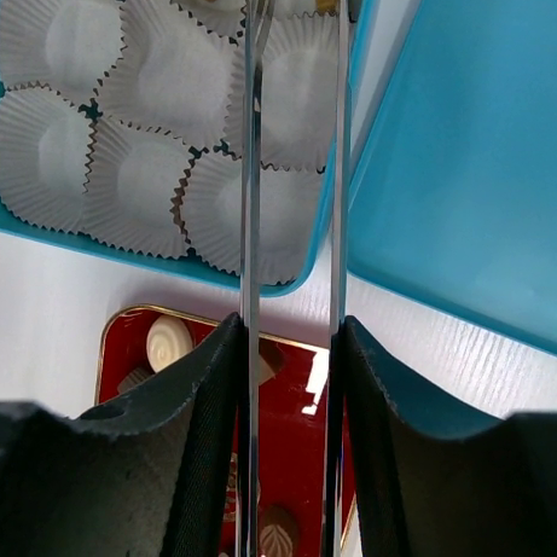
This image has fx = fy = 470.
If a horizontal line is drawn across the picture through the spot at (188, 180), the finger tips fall below it.
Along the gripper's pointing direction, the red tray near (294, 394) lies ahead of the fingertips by 4 centimetres.
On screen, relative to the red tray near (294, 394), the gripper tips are higher.
